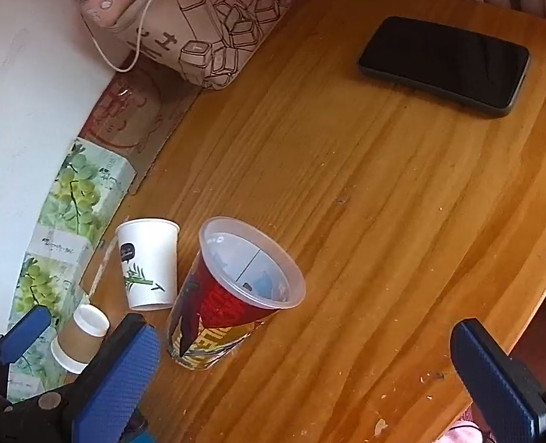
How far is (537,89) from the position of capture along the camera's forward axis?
19.8cm

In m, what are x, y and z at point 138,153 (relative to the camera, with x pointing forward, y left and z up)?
(0.516, 0.213, 0.106)

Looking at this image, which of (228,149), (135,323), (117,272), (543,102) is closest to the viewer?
(135,323)

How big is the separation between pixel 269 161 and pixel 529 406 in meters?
0.308

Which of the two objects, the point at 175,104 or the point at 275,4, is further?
the point at 175,104

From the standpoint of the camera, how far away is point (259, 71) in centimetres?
40.0

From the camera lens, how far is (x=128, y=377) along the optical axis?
8.8 cm

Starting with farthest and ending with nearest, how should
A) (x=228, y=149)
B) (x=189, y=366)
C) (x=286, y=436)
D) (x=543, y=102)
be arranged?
(x=228, y=149)
(x=189, y=366)
(x=286, y=436)
(x=543, y=102)

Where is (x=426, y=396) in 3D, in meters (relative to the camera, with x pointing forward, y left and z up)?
(0.193, -0.098, -0.116)

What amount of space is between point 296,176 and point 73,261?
458mm

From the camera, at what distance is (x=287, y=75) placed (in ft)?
1.205

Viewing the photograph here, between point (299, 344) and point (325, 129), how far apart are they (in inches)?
7.45

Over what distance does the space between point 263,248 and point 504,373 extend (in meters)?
0.209

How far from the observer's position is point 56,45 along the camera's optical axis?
1.226ft

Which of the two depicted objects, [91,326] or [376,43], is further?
[91,326]

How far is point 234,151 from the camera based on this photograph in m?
0.377

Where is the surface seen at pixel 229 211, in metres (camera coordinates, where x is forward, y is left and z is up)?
(0.353, 0.044, 0.010)

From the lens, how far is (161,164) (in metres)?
0.465

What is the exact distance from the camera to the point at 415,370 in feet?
0.666

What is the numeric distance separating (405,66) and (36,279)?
2.079ft

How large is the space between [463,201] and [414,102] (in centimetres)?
9.8

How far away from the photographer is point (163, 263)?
340mm

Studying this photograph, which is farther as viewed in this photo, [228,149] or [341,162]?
[228,149]
